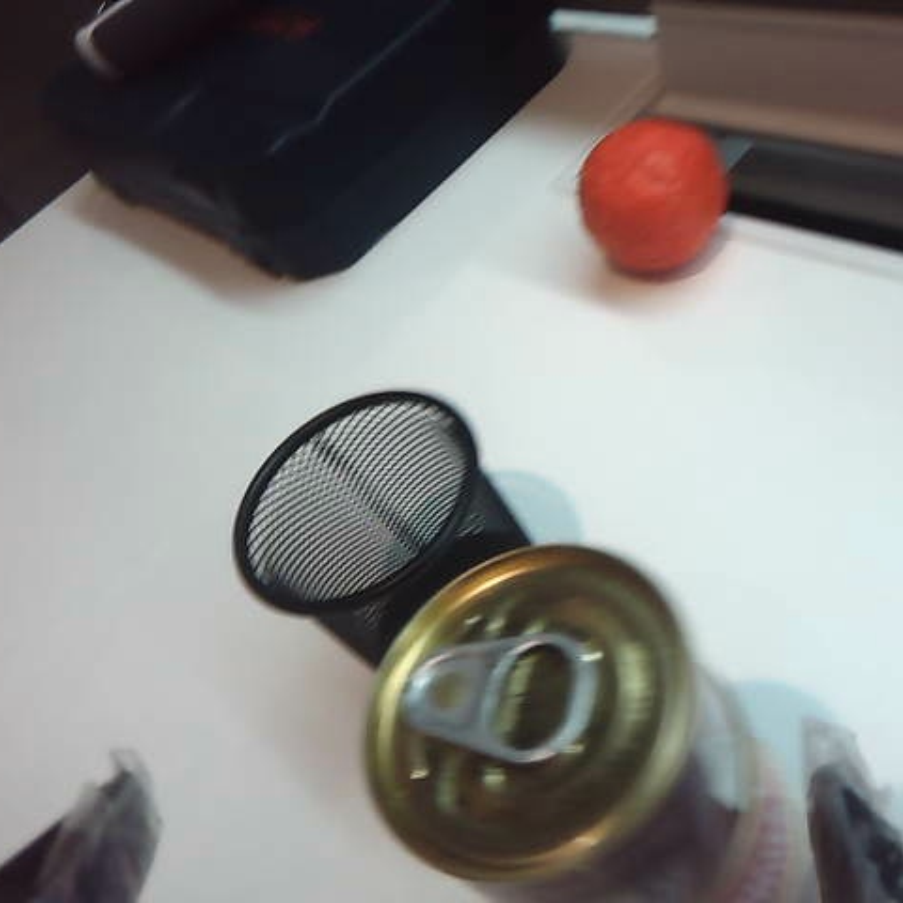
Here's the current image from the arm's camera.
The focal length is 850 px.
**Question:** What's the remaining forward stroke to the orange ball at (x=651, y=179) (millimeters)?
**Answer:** about 346 millimeters

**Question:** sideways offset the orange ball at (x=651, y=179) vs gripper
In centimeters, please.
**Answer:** right 4.6 centimeters

